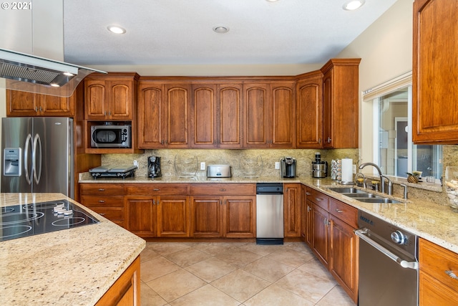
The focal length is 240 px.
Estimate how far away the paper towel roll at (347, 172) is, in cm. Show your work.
Edges: (347, 158), (347, 183)
Physical size ≈ 30.9 cm
Size in pixels = 183 − 158 = 25 px
Distance = focal length × physical size ÷ size in pixels = 240 × 30.9 ÷ 25 = 296.6 cm
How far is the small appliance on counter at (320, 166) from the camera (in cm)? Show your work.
Edges: (319, 152), (319, 178)
Physical size ≈ 39.6 cm
Size in pixels = 178 − 152 = 26 px
Distance = focal length × physical size ÷ size in pixels = 240 × 39.6 ÷ 26 = 365.5 cm
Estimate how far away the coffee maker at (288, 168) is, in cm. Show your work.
Edges: (288, 156), (288, 178)
Physical size ≈ 32.6 cm
Size in pixels = 178 − 156 = 22 px
Distance = focal length × physical size ÷ size in pixels = 240 × 32.6 ÷ 22 = 355.6 cm
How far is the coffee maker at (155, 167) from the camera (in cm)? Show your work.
Edges: (154, 155), (154, 178)
Physical size ≈ 34.6 cm
Size in pixels = 178 − 155 = 23 px
Distance = focal length × physical size ÷ size in pixels = 240 × 34.6 ÷ 23 = 361.0 cm
